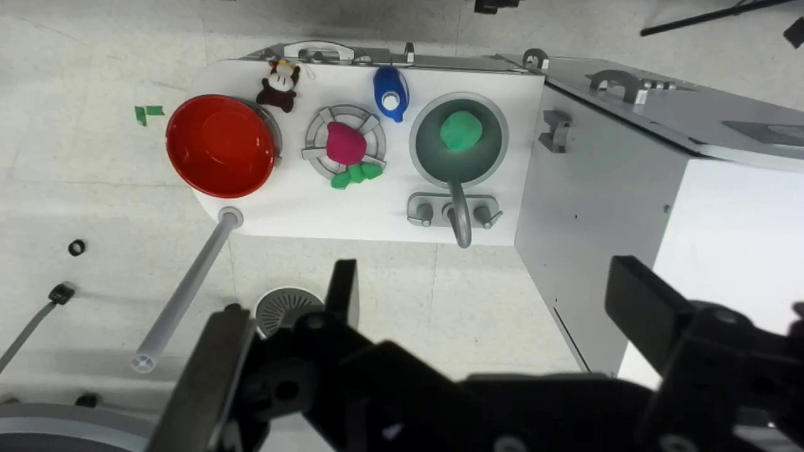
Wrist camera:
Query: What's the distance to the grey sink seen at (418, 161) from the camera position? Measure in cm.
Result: The grey sink seen at (418, 161) is at a depth of 76.2 cm.
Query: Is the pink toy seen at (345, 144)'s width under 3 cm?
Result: No.
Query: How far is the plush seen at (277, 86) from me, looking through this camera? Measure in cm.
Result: The plush seen at (277, 86) has a depth from the camera of 70.2 cm.
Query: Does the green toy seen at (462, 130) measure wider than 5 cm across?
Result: Yes.
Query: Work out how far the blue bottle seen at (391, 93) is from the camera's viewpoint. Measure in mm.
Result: Along the camera's viewing axis, the blue bottle seen at (391, 93) is 665 mm out.
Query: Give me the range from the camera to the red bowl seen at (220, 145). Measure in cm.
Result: The range from the camera to the red bowl seen at (220, 145) is 74.1 cm.
